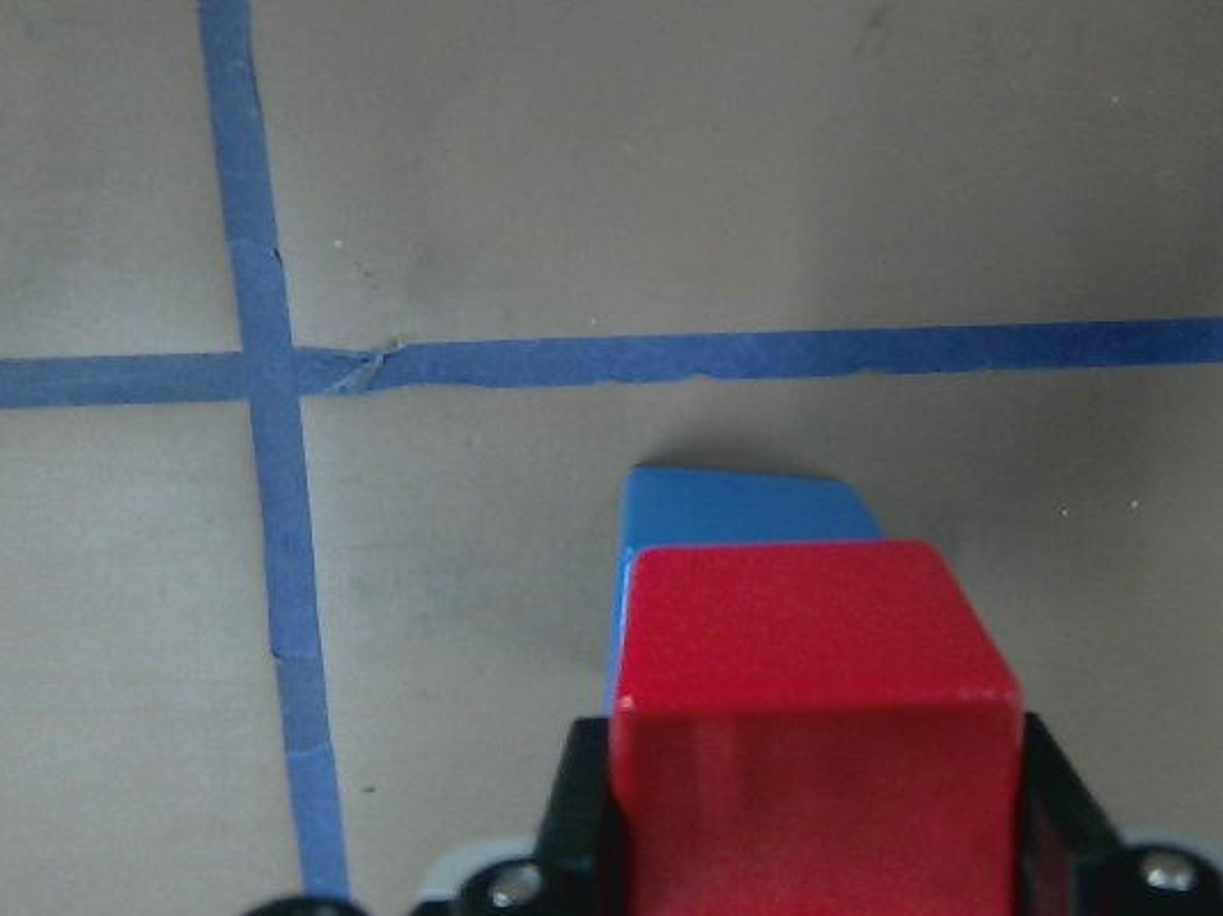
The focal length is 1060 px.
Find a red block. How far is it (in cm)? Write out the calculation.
Position in the image: (815, 733)
Opposite edges: (611, 740), (1019, 740)
Apparent size = 1019 − 611 = 408 px
Actual size ≈ 4.9 cm
Depth = focal length × actual size ÷ apparent size = 1060 × 4.9 ÷ 408 = 12.7 cm
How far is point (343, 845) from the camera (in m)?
0.24
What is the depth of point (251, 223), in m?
0.21
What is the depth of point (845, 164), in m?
0.21
